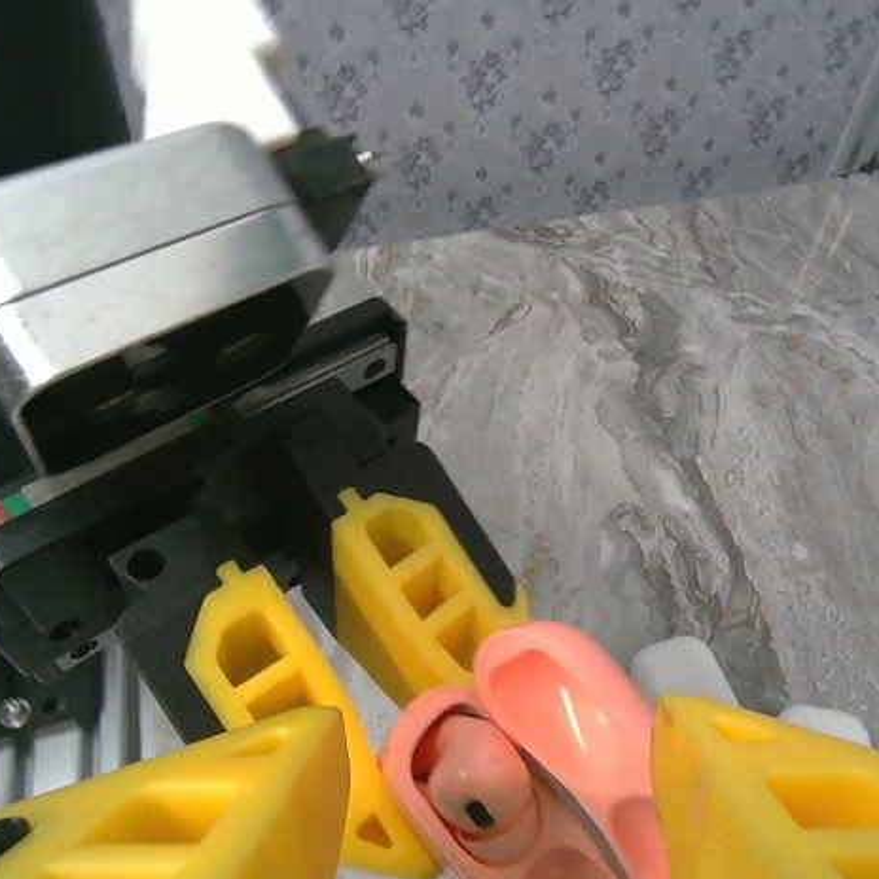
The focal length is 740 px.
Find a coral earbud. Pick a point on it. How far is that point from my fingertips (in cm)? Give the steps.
Where the fingertips would meet: at (499, 735), depth ≈ 9.3 cm
Coral earbud: at (482, 794), depth ≈ 11.3 cm
Ahead = object depth − fingertip depth = 11.3 − 9.3 = 2.0 cm
Right of the fingertips ≈ -0.2 cm
Down from the fingertips ≈ 1.7 cm
Straight-line distance = √(ahead² + right² + down²) = √(2.0² + (-0.2)² + 1.7²) = 2.6 cm
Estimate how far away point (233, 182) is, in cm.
8.8
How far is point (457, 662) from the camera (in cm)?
14.4
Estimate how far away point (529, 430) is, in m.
0.489
